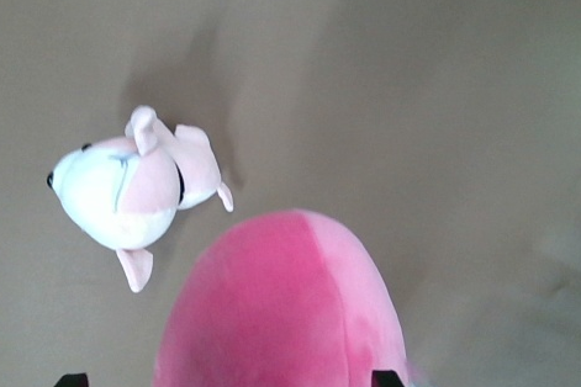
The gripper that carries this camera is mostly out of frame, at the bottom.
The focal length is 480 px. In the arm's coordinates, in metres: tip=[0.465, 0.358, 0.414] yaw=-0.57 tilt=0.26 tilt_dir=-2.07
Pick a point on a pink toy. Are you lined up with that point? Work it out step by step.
Pink toy: pixel (281, 325)
Going straight down, the gripper lands at: (235, 256)
Offset right in the image: about 0.021 m
Offset up in the image: about -0.014 m
Image right, in the arm's axes = (cos(yaw), sin(yaw)) = (cos(-0.57), sin(-0.57)) = (0.842, -0.540)
Image up, in the arm's axes = (-sin(yaw), cos(yaw)) = (0.540, 0.842)
Move = offset right * image right + offset up * image up = 0.021 * (0.842, -0.540) + (-0.014) * (0.540, 0.842) = (0.010, -0.023) m
Goal = tip + move = (0.465, 0.358) + (0.010, -0.023) = (0.475, 0.335) m
Distance to move = sqrt(0.010^2 + (-0.023)^2) = 0.025 m
Lined up (within 0.02 m)? 0.025 >= 0.02, so no
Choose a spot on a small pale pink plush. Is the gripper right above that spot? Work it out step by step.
Small pale pink plush: pixel (123, 187)
Going straight down, the gripper lands at: (235, 256)
Offset right in the image: about -0.099 m
Offset up in the image: about -0.018 m (as if seen from straight overhead; perspective puts the point's pixel above the landing spot)
Image right, in the arm's axes = (cos(yaw), sin(yaw)) = (cos(-0.57), sin(-0.57)) = (0.842, -0.540)
Image up, in the arm's axes = (-sin(yaw), cos(yaw)) = (0.540, 0.842)
Move = offset right * image right + offset up * image up = -0.099 * (0.842, -0.540) + (-0.018) * (0.540, 0.842) = (-0.093, 0.038) m
Goal = tip + move = (0.465, 0.358) + (-0.093, 0.038) = (0.372, 0.396) m
Distance to move = sqrt((-0.093)^2 + 0.038^2) = 0.100 m
Lined up (within 0.02 m)? 0.100 >= 0.02, so no
